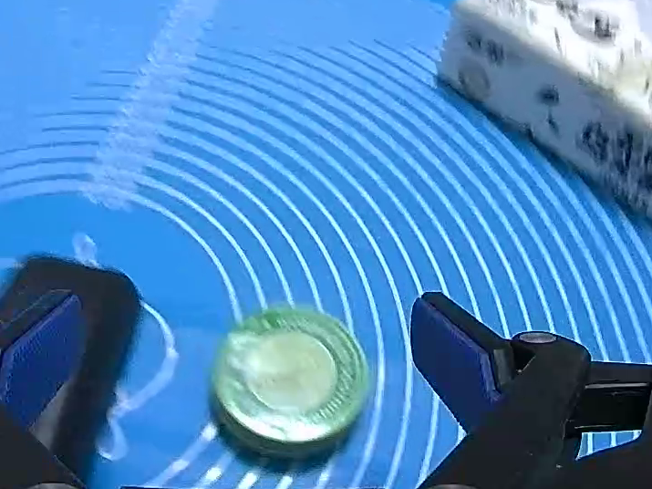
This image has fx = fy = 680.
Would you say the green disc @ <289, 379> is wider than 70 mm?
no
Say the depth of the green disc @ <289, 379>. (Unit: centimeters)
20.1 cm
